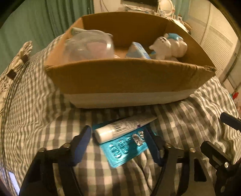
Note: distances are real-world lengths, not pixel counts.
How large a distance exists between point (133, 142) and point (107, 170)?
2.18 inches

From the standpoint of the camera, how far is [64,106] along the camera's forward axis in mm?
137

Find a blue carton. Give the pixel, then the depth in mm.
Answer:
[138, 51], 141 mm

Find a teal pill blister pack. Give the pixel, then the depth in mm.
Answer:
(128, 148), 116 mm

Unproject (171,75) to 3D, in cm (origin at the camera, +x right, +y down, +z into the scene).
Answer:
(5.0, -2.5, 7.1)

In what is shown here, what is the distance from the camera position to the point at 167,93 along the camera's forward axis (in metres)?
0.102

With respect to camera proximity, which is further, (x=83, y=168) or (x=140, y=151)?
(x=140, y=151)

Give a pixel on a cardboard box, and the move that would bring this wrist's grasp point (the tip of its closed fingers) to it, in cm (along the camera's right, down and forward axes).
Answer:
(129, 76), offset (1.0, -5.6, -5.8)

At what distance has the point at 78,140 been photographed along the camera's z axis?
0.262ft

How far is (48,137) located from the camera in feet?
0.301

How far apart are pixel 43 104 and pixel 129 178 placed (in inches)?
7.73

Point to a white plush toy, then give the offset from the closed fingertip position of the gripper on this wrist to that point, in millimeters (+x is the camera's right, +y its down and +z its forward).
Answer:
(167, 46), offset (82, -125, -17)

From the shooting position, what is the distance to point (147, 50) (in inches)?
8.00

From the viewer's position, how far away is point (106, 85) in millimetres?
82

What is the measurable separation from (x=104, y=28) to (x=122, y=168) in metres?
0.268

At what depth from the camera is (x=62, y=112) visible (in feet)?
0.418

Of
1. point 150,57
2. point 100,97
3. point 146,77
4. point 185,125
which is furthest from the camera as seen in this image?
point 150,57

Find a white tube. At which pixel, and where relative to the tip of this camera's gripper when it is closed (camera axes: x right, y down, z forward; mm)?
[124,128], offset (11, -2, -14)

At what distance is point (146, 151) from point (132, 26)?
26.0cm

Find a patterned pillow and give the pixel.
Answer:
(16, 60)

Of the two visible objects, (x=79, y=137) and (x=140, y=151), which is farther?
(x=140, y=151)

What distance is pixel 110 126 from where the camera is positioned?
0.367 feet

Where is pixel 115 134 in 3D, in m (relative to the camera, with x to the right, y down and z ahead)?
(-0.002, 0.038, 0.107)
